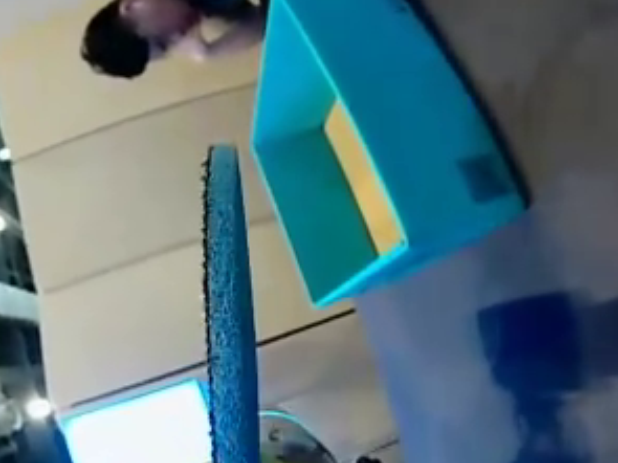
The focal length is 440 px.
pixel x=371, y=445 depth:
2.017 meters
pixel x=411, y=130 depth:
0.377 meters
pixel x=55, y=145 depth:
2.164 meters
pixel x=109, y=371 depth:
1.768 meters
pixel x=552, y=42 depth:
0.293 meters
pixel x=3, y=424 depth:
4.604 meters
